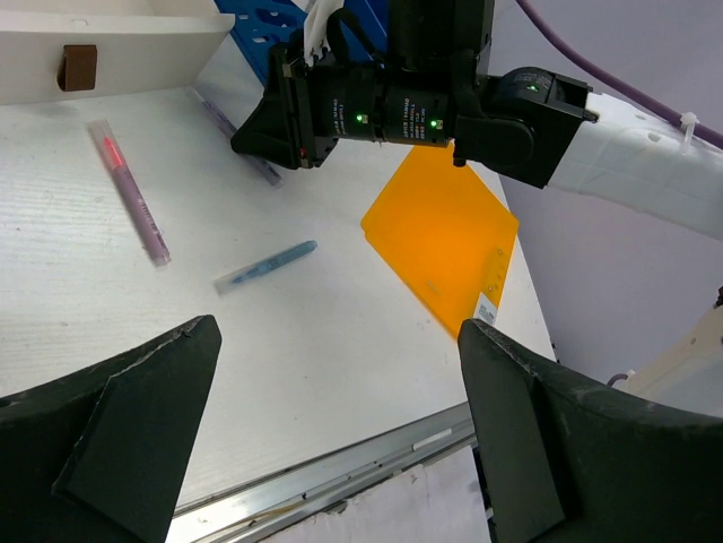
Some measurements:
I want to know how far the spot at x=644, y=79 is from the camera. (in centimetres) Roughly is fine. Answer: 72
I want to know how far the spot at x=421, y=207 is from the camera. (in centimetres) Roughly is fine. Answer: 62
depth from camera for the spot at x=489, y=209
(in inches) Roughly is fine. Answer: 29
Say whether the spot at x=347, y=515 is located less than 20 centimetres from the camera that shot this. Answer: no
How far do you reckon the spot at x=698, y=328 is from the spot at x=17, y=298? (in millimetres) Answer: 521
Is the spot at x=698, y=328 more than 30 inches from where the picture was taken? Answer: no
